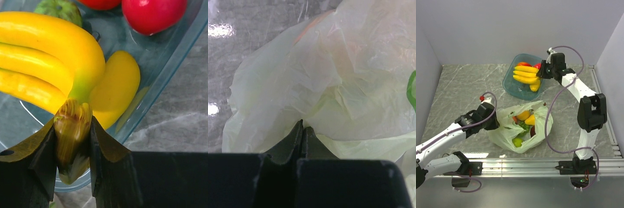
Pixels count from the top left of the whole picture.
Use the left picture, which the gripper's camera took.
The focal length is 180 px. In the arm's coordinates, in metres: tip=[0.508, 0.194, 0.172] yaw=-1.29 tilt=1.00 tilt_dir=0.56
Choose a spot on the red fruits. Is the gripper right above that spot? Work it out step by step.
Red fruits: at (152, 7)
Where the gripper would land: (105, 115)
Offset right in the picture ≈ 0.060 m
Offset up in the picture ≈ 0.125 m
Picture right, in the arm's axes = (cos(yaw), sin(yaw)) = (cos(-1.29), sin(-1.29)) = (0.277, -0.961)
Picture up, in the arm's axes = (-sin(yaw), cos(yaw)) = (0.961, 0.277)
Move = offset right × picture right + offset up × picture up = 0.060 × (0.277, -0.961) + 0.125 × (0.961, 0.277) = (0.137, -0.023) m
Goal = tip + move = (0.508, 0.194) + (0.137, -0.023) = (0.645, 0.171) m
Length of the move = √(0.137² + (-0.023)²) = 0.139 m
Lined up (within 0.02 m)? 0.139 ≥ 0.02, so no
